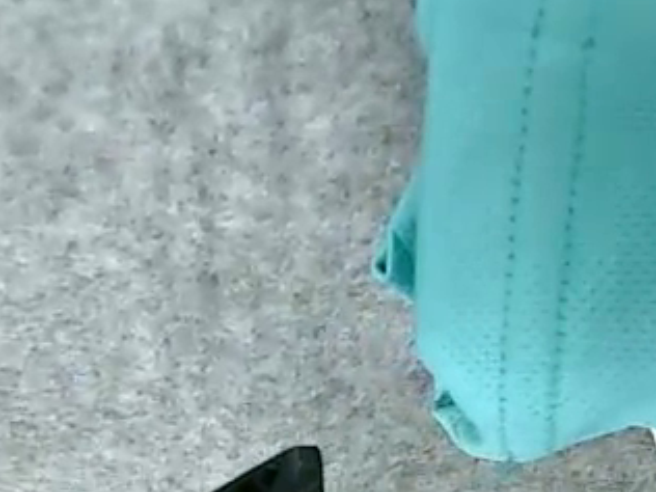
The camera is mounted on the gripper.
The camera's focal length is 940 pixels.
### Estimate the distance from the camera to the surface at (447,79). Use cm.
11.5

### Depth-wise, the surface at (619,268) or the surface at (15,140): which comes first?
surface at (619,268)

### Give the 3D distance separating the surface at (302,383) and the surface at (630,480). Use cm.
7.2

